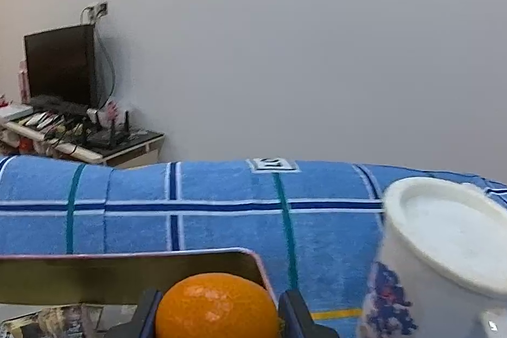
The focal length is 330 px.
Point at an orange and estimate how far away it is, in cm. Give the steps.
Position in the image: (216, 322)
Edge pixels: (155, 327), (279, 327)
Size in the image = 279 - 155 = 124 px
Physical size ~ 3.8 cm
Depth = focal length * physical size / size in the image = 330 * 3.8 / 124 = 10.1 cm
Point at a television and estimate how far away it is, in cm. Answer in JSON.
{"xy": [59, 57], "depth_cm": 156.1}
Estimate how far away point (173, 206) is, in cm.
22.9
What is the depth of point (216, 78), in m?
1.241
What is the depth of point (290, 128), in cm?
115.1
